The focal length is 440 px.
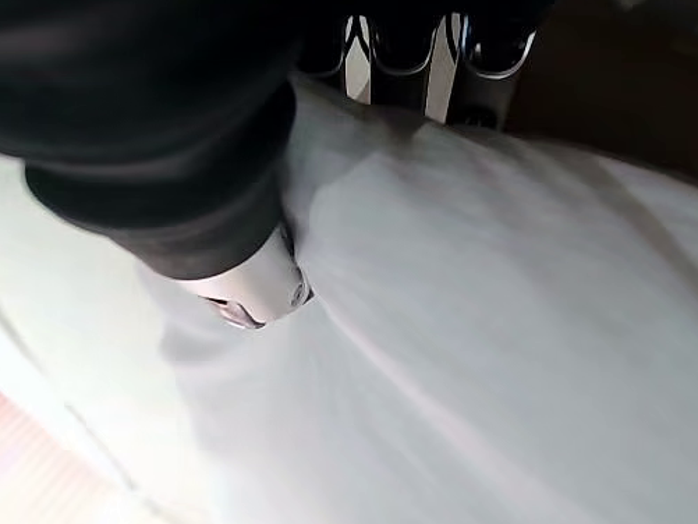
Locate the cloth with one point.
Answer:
(535,376)

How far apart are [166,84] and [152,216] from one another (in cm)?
2.3

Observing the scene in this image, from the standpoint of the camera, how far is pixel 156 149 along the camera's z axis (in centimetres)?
6.1

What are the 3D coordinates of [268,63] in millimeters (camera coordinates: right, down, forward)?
(-12, -29, 64)

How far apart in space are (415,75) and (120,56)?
3.60 inches

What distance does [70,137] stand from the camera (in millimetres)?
57

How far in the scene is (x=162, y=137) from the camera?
5.9cm

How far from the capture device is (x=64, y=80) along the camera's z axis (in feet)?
0.170

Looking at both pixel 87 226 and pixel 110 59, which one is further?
pixel 87 226

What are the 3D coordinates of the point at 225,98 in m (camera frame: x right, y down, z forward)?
(-0.017, -0.023, 0.061)

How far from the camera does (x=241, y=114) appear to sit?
0.217 ft

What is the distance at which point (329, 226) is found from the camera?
0.082 m

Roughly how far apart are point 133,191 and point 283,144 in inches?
0.99

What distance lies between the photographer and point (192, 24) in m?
0.054

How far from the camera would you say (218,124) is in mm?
64

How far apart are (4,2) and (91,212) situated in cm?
3.2
